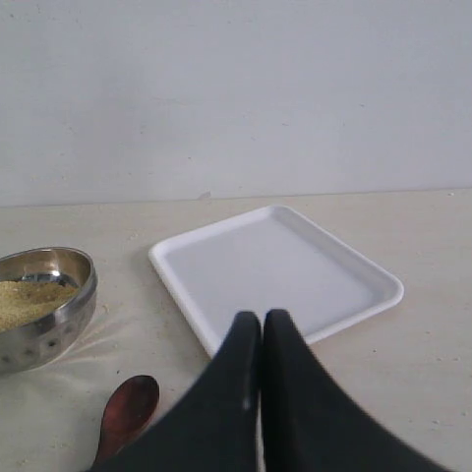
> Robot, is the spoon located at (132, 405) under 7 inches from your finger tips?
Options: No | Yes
No
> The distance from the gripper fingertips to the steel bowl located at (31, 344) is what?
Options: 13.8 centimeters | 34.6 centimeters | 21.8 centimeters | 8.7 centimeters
34.6 centimeters
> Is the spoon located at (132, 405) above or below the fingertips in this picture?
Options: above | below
below
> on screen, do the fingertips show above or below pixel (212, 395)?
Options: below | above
above
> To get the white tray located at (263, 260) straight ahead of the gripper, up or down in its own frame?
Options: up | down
down
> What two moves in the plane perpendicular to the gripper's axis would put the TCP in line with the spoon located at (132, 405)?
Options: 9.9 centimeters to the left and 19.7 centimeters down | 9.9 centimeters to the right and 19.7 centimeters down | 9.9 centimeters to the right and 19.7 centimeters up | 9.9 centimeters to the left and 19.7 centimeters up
9.9 centimeters to the left and 19.7 centimeters down
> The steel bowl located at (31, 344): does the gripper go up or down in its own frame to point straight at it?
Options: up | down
down
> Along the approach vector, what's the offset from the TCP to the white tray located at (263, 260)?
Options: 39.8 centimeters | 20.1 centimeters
39.8 centimeters
